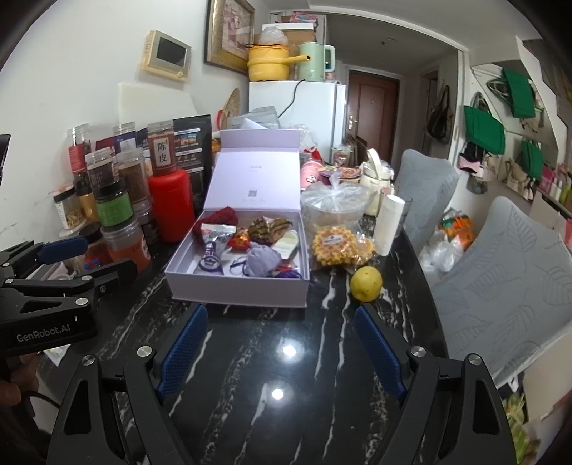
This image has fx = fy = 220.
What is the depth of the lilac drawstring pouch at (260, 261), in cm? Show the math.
Actual span ≈ 5.6 cm
Edges: (246, 257), (277, 267)
Span in pixels = √((277 − 246)² + (267 − 257)²) = 33 px
Distance = focal length × actual span / span in pixels = 220 × 5.6 / 33 = 37.3 cm
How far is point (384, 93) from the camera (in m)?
2.81
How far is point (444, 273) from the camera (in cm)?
143.5
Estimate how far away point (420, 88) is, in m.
2.07
